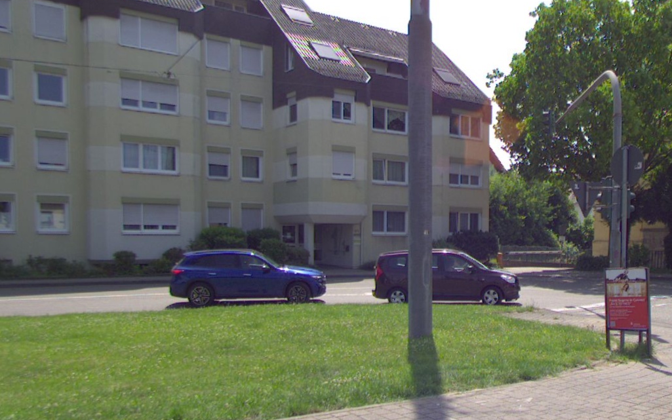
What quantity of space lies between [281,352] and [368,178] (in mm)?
26492

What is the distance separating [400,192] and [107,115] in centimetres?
1471

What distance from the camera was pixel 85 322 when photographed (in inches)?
555

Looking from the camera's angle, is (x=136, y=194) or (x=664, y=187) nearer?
(x=664, y=187)

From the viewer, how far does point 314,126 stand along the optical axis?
1284 inches

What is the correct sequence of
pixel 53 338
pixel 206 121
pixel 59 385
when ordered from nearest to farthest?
1. pixel 59 385
2. pixel 53 338
3. pixel 206 121

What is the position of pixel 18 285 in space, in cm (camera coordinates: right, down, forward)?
(-1183, 284, 2681)

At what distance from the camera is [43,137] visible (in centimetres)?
3114

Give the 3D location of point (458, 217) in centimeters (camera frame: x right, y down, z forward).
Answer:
(706, 42, 3699)

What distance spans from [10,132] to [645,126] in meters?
26.9

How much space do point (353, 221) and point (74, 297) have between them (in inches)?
570

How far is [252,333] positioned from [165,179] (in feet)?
71.6

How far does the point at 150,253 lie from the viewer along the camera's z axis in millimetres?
31757

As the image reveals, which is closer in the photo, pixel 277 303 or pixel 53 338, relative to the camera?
pixel 53 338

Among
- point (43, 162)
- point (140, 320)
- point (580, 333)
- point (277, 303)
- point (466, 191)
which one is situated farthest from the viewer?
point (466, 191)

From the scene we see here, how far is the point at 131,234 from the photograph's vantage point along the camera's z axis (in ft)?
103

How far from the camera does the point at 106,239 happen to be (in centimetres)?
3089

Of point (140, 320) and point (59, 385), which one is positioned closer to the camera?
point (59, 385)

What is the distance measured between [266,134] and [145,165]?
668 cm

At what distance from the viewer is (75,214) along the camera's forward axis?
103 feet

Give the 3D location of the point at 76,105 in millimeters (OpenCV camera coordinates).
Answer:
(-11335, -4382, 31751)

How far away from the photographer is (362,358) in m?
8.40

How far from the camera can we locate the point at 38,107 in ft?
102
